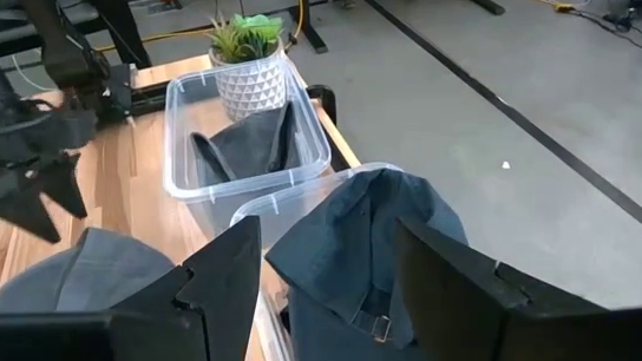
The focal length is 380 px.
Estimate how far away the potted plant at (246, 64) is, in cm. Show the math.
True size ≈ 17.1 cm
Endpoints: (244, 16), (250, 114)
Size in pixels = √((250 - 244)² + (114 - 16)²) = 98 px
Depth = focal length × true size / size in pixels = 380 × 17.1 / 98 = 66.3 cm
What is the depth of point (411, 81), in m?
2.296
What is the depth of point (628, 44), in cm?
240.2
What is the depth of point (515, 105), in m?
2.053
